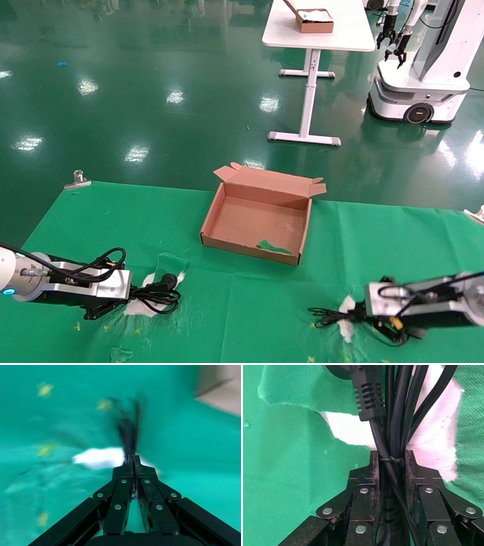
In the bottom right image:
The surface at <424, 460> — depth? around 16.8 cm
How far into the scene is the surface at <269, 536>, counting from the camera? around 25.0 cm
What's the distance between the surface at <424, 460> and the surface at <269, 536>? around 17.7 cm
Need the farther of the surface at <396, 512> and the surface at <309, 455> from the camera. the surface at <309, 455>
Roughly how far is the surface at <398, 408> from the surface at <325, 405> in the actual scene? around 6.7 cm
Tell me which of the surface at <316, 426> and the surface at <398, 408> is more distant from the lens. the surface at <316, 426>
Tell me how far into the scene the surface at <325, 405> sits, measured from the camera. around 18.7 cm
